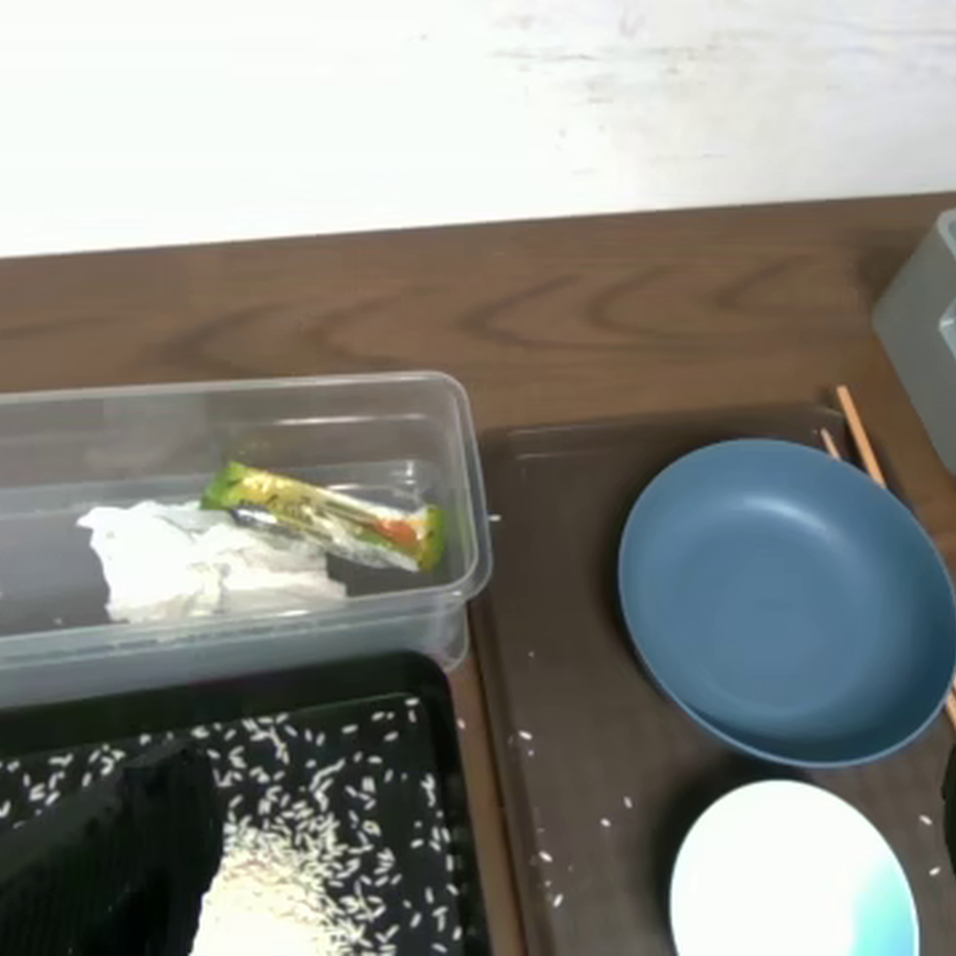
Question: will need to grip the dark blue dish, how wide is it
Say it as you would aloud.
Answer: eight inches

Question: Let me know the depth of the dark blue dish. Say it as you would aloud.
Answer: twenty-one inches

